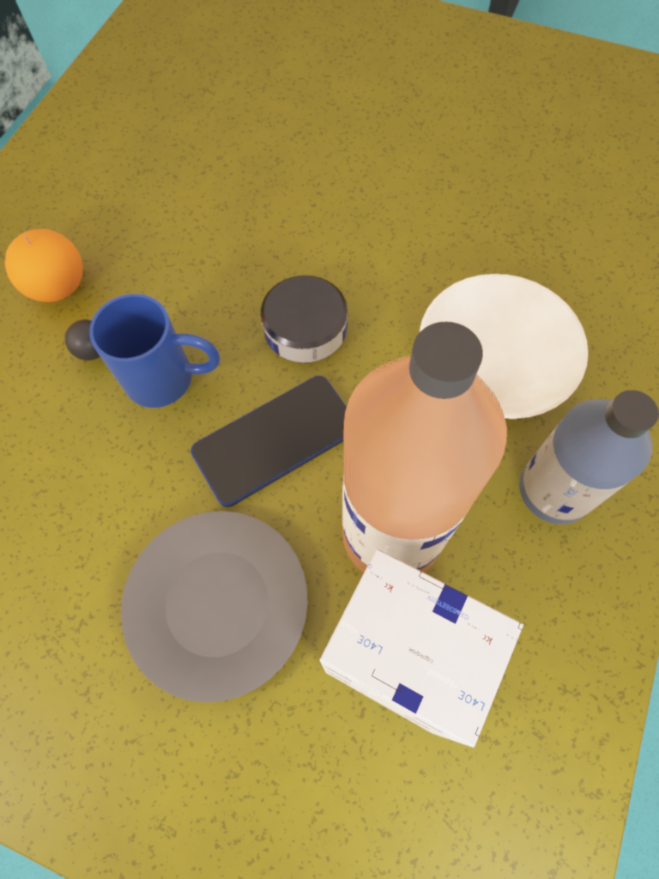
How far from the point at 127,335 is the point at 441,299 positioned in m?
0.30

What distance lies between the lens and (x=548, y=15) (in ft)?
5.78

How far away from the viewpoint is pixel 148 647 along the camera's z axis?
0.51 meters

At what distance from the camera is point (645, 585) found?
53.2 centimetres

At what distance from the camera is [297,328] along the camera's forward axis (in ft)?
1.96

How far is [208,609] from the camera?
0.53m

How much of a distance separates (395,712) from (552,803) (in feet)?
0.43

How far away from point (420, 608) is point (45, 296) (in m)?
0.49

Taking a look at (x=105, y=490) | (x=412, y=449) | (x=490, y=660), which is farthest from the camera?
(x=105, y=490)

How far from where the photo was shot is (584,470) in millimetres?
450

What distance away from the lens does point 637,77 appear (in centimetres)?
77.0

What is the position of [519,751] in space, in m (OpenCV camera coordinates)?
(0.148, 0.242, 0.485)

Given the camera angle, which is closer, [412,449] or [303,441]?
[412,449]

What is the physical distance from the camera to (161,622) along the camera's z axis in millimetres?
521

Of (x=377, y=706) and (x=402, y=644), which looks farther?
(x=377, y=706)

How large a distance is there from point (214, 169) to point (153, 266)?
148 mm

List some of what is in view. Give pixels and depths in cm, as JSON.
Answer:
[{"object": "phone", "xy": [271, 440], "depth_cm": 58.1}, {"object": "can", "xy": [305, 318], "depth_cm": 60.0}]

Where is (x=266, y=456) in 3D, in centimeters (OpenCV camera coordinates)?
(-5.8, 1.5, 57.5)
